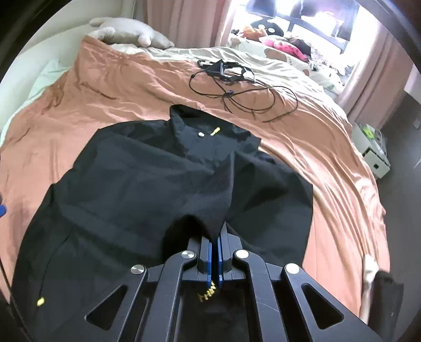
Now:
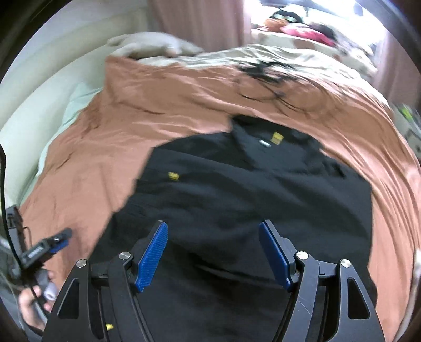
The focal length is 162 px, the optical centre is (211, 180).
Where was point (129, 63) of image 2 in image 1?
[100, 45]
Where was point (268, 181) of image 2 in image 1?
[195, 168]
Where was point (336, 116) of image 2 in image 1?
[285, 120]
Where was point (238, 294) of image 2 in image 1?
hidden
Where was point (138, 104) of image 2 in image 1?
[97, 87]
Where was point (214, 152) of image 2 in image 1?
[150, 137]
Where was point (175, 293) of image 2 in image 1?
[96, 267]
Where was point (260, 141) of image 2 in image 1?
[196, 131]
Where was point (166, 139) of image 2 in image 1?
[112, 123]
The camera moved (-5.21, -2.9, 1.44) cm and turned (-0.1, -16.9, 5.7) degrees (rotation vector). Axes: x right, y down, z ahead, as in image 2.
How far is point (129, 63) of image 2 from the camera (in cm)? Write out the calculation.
In image 1: (100, 45)
Lens distortion: too large to triangulate
Depth: about 57.0 cm
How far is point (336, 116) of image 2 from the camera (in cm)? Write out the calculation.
In image 1: (285, 120)
Lens distortion: too large to triangulate
Depth: about 39.1 cm
